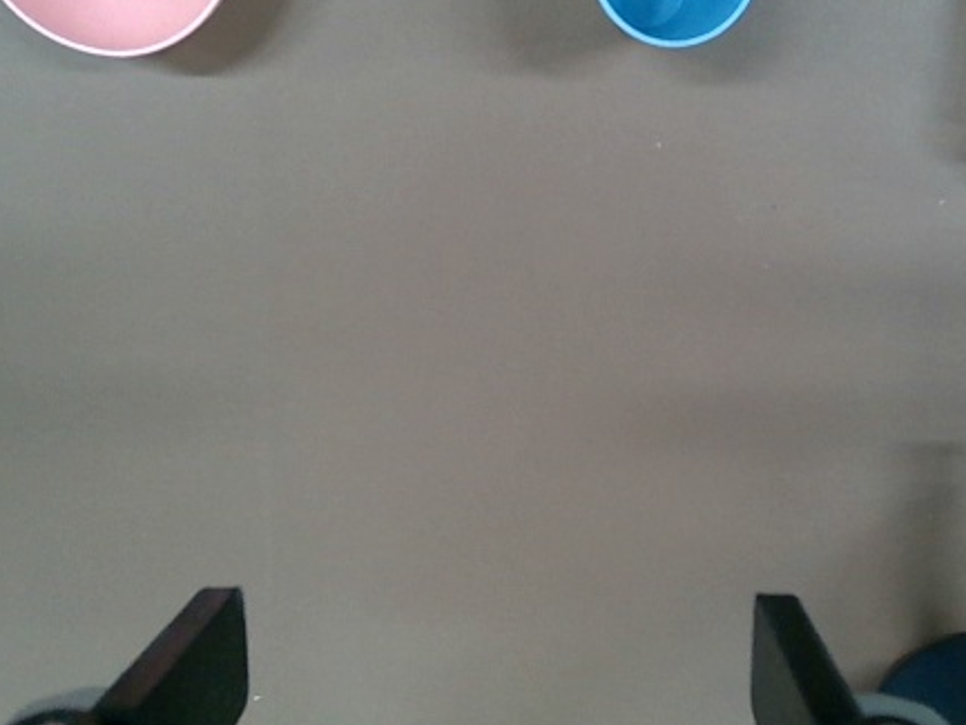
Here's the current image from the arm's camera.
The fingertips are 39.3 centimeters off the table.
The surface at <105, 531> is 0.0 centimeters above the table.
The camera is 53.9 centimeters above the table.
